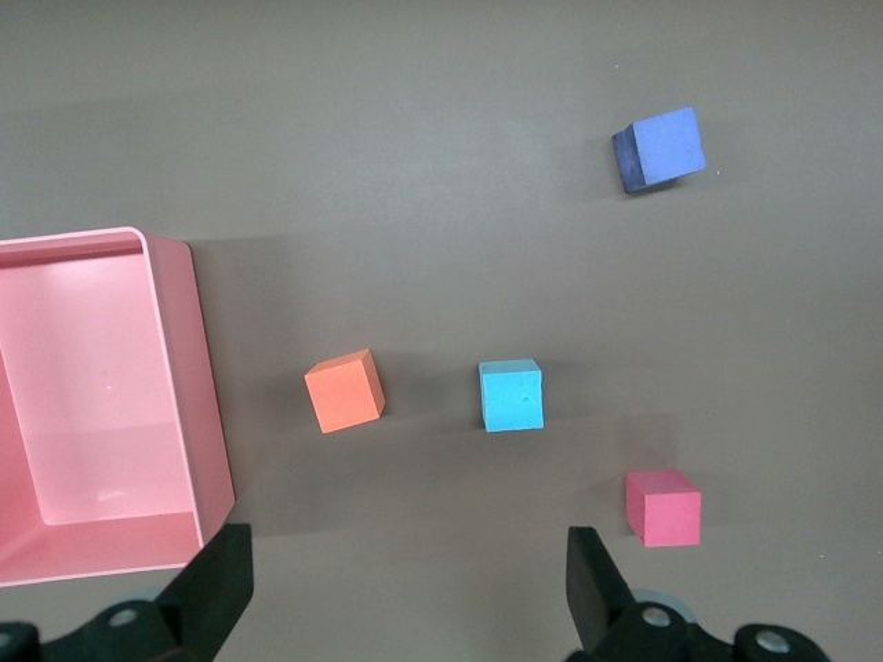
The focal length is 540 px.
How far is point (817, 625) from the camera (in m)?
0.64
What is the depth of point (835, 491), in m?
0.61
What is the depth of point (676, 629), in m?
0.10
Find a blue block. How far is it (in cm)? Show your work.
Location: (657, 151)
Endpoints: (650, 117), (668, 181)
Size in the image = sqrt((668 - 650)**2 + (181 - 117)**2) = 66 px
Actual size ~ 6.0 cm
Depth = focal length * actual size / size in the image = 540 * 6.0 / 66 = 49.1 cm
